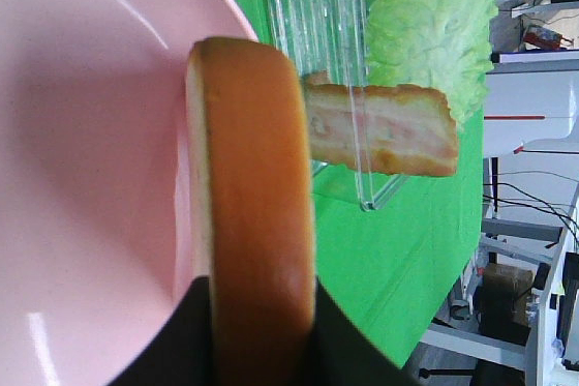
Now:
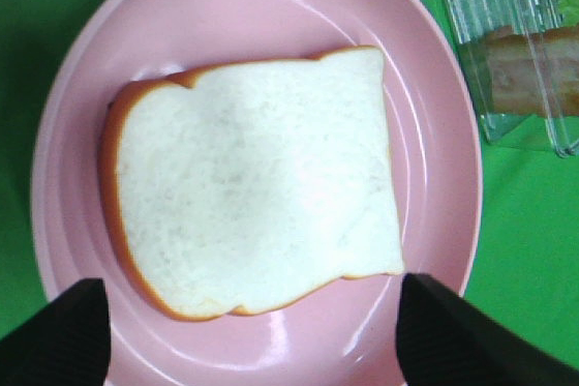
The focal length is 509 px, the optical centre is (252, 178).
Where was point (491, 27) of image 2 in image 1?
[310, 70]
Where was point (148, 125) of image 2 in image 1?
out of view
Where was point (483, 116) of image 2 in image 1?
hidden
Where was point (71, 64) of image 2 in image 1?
out of view
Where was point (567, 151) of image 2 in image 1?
[370, 205]
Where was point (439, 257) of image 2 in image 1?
hidden
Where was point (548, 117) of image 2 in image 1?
[358, 171]
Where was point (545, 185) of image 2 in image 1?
[339, 229]
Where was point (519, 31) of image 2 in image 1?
[337, 80]
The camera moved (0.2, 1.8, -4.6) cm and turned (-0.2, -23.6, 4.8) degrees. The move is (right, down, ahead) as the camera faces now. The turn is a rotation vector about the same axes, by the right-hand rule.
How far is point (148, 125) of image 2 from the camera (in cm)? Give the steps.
Match in image 1: out of view, so can't triangulate
Depth ≈ 18.1 cm
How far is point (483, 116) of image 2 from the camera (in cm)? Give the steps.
Match in image 1: hidden, so can't triangulate
Depth ≈ 30.0 cm
